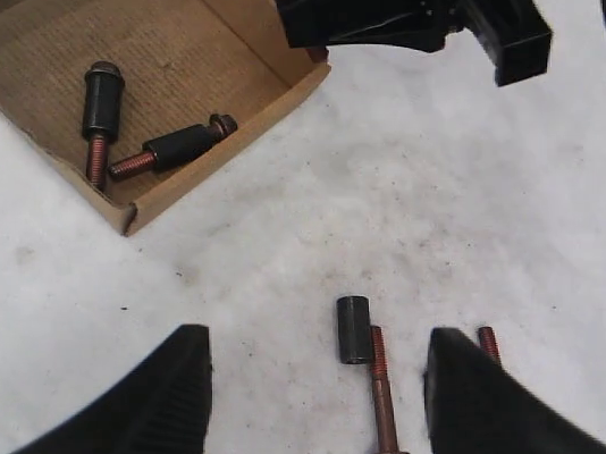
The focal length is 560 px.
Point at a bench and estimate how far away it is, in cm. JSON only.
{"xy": [538, 208], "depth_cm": 40.3}
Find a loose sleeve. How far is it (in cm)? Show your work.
Position in the image: (353, 329)
Edge pixels: (351, 297), (357, 365)
Span in pixels = √((357 − 351)² + (365 − 297)²) = 68 px
True span ≈ 3.5 cm
Depth = focal length × true span ÷ span in pixels = 560 × 3.5 ÷ 68 = 28.8 cm
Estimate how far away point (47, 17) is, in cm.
32.1
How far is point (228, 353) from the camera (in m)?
0.281
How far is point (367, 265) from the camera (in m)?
0.332
